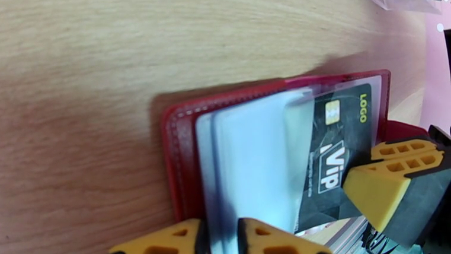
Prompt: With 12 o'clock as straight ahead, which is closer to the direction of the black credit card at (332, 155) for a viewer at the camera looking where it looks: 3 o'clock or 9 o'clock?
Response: 3 o'clock

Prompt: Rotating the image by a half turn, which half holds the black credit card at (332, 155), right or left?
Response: left

